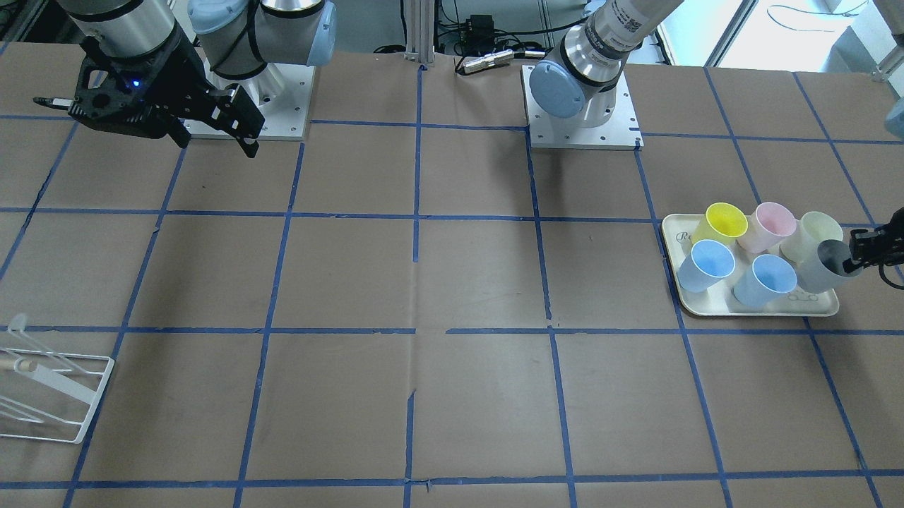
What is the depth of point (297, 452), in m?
0.75
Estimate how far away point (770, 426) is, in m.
0.80
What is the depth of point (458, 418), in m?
0.78
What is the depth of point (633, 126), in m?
1.10
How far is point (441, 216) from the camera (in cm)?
97.3
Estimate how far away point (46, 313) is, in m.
0.83
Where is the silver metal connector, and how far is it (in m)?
(491, 59), 1.182 m
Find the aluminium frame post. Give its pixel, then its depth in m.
(420, 47), 1.160 m
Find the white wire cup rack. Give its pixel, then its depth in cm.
(45, 394), 76.9 cm
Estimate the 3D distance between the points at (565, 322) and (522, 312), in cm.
7.6
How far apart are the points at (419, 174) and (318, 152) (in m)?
0.22
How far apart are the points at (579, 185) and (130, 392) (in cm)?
89.4
